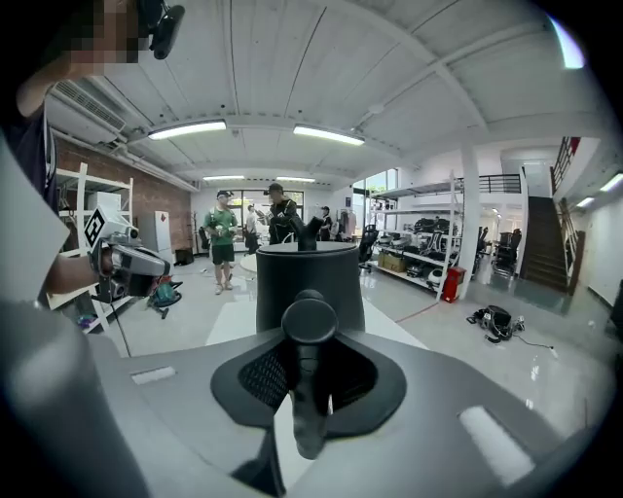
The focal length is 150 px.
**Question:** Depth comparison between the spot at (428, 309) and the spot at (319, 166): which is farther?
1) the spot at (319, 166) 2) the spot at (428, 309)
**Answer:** 1

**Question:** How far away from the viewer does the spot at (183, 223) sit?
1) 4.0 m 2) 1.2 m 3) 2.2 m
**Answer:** 1

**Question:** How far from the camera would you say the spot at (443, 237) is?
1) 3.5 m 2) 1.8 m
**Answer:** 2

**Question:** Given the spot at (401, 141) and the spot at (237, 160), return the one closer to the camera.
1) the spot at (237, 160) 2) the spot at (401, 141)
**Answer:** 2

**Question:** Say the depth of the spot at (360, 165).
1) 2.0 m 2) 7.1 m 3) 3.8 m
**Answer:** 3

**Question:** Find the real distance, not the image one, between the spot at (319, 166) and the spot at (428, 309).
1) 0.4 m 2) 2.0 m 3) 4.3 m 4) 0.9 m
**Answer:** 3

